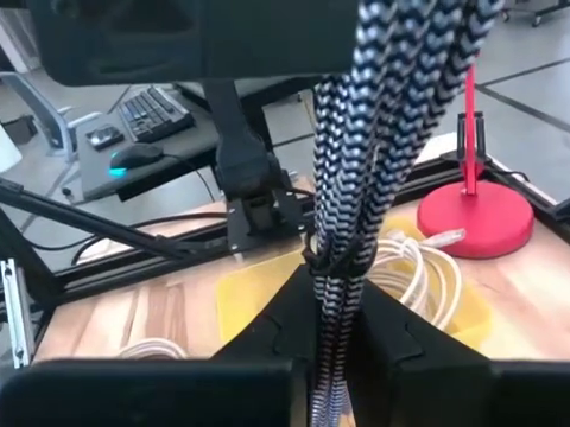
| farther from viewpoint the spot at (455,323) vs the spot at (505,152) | the spot at (505,152) |
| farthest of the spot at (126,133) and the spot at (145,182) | the spot at (126,133) |
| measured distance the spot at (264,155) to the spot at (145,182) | 0.436 m |
